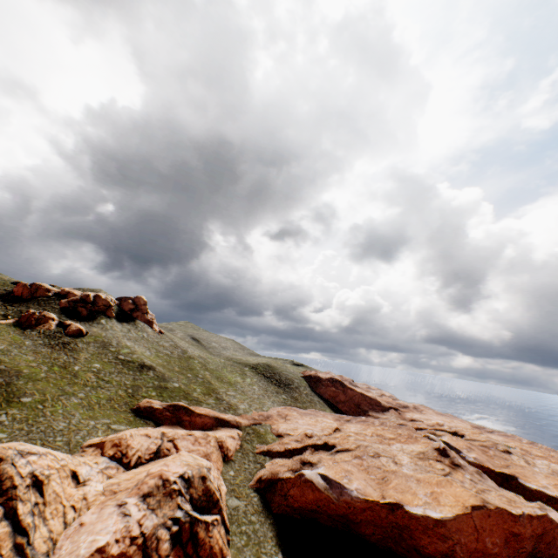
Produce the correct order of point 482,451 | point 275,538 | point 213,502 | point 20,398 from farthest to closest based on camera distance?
point 482,451 > point 20,398 > point 275,538 > point 213,502

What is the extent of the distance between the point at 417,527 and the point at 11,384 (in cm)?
5434

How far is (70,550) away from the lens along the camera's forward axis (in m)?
20.7

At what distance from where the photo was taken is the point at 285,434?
50438mm

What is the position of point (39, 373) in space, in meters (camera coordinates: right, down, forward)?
(-36.78, 14.54, 42.88)

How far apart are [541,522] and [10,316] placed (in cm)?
9240

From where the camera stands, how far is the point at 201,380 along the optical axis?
202 feet

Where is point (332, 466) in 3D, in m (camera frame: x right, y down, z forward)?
(7.04, 24.69, 36.66)

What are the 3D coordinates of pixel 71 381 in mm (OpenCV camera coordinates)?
(-32981, 16317, 44438)

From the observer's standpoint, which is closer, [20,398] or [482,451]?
[20,398]

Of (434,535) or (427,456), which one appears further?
(427,456)

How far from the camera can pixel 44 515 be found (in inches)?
856

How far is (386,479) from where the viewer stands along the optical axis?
3825 centimetres

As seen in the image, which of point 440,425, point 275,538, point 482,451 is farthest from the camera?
point 440,425

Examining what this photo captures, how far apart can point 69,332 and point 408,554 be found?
65033 mm

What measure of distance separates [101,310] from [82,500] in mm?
50458

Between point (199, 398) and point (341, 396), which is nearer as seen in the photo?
point (199, 398)

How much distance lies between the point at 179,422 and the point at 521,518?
4703 centimetres

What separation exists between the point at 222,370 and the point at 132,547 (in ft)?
171

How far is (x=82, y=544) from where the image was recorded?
20484 millimetres

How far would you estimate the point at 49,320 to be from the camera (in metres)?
56.9

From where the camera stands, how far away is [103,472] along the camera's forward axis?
2938 cm

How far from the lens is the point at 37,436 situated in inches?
1257
